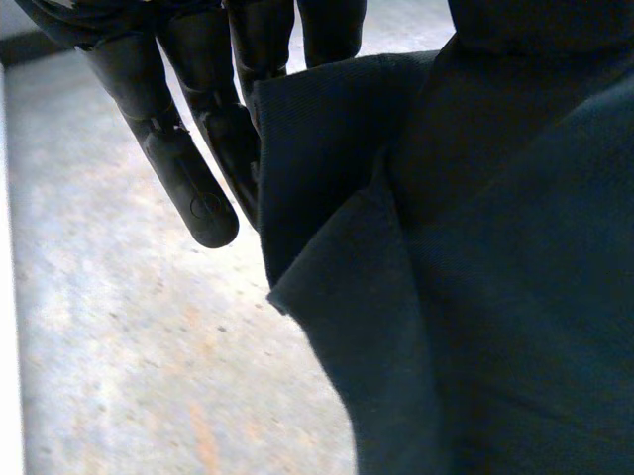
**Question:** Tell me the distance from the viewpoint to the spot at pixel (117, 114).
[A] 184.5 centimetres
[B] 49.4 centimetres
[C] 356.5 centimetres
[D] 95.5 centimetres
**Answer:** [D] 95.5 centimetres

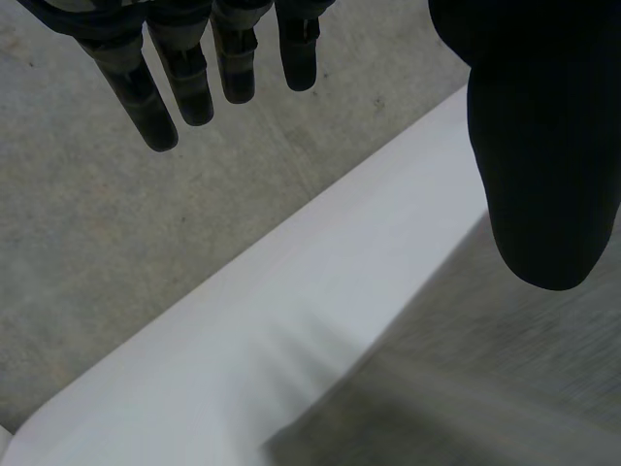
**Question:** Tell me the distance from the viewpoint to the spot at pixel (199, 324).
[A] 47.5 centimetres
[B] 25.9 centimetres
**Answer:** [A] 47.5 centimetres

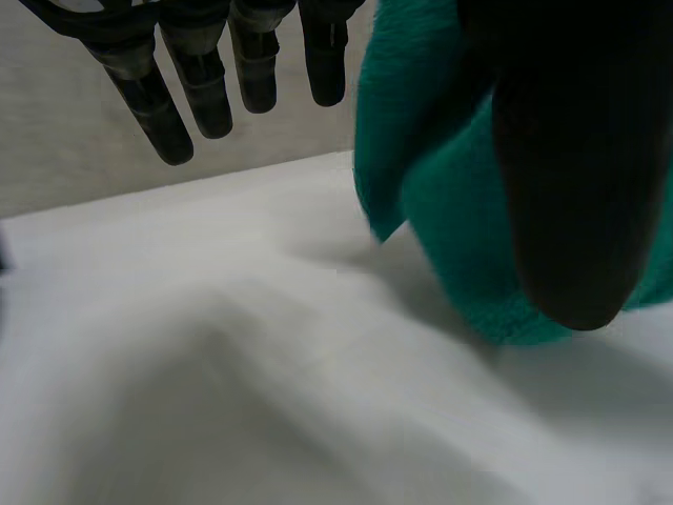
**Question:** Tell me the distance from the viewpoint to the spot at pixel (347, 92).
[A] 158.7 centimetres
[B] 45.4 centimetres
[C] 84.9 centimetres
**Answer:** [C] 84.9 centimetres

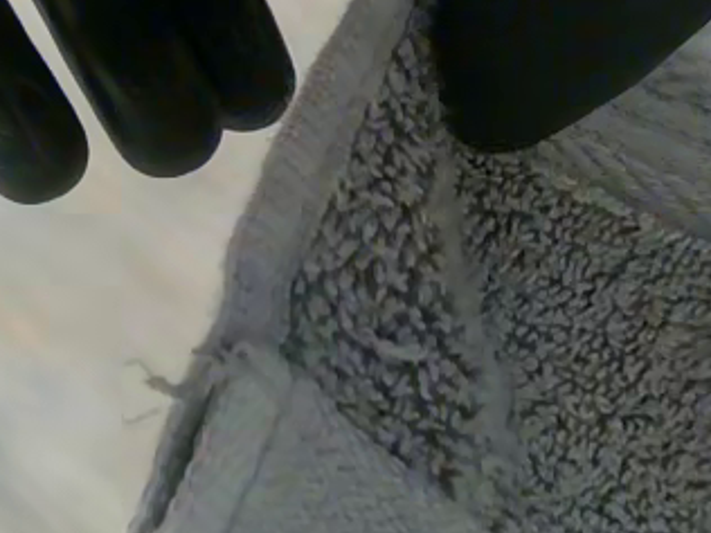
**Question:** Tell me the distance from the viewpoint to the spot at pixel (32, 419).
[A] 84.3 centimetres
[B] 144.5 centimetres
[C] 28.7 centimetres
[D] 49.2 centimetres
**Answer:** [D] 49.2 centimetres

